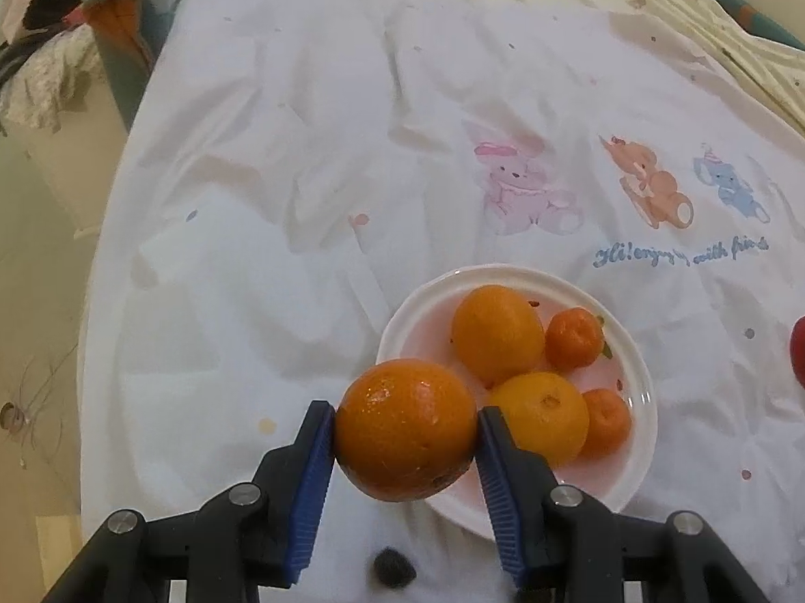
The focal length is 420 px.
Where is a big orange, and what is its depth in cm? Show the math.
Pixel: (497, 337)
Edges: (455, 353), (535, 313)
Size in pixels = √((535 − 455)² + (353 − 313)²) = 89 px
Actual size ≈ 5.6 cm
Distance from the camera = focal length × actual size ÷ size in pixels = 420 × 5.6 ÷ 89 = 26.4 cm
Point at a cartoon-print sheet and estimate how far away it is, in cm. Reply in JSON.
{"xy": [365, 134], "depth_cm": 37.9}
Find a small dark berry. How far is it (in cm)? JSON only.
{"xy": [395, 571], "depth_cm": 19.2}
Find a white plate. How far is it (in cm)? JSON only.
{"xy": [418, 331], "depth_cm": 27.6}
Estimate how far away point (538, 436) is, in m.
0.212
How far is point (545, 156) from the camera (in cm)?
40.2
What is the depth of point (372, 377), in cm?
11.2
